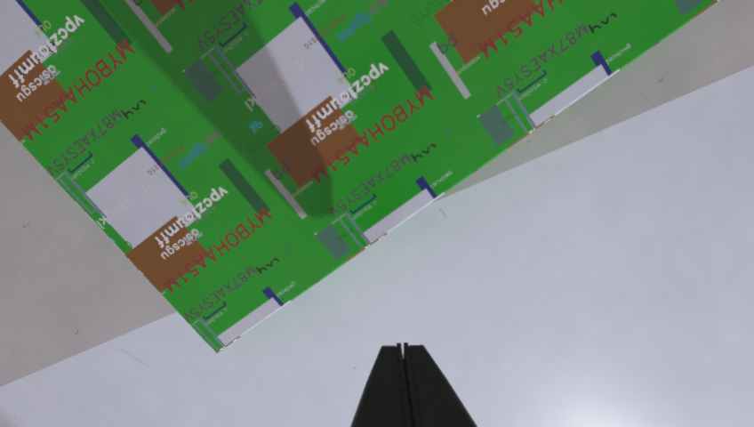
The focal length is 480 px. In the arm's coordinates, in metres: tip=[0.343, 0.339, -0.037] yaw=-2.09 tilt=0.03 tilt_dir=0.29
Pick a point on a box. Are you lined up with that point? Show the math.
Box: at (289, 121)
Spot straight below the gripper: (395, 287)
Offset right in the picture ≈ -0.037 m
Offset up in the picture ≈ 0.073 m
Picture right, in the arm's axes = (cos(yaw), sin(yaw)) = (cos(-2.09), sin(-2.09)) = (-0.496, -0.868)
Picture up, in the arm's axes = (-sin(yaw), cos(yaw)) = (0.868, -0.496)
Move = offset right × picture right + offset up × picture up = -0.037 × (-0.496, -0.868) + 0.073 × (0.868, -0.496) = (0.082, -0.004) m
Goal = tip + move = (0.343, 0.339) + (0.082, -0.004) = (0.425, 0.335) m
Length of the move = √(0.082² + (-0.004)²) = 0.082 m
Lined up (within 0.02 m)? 0.082 ≥ 0.02, so no
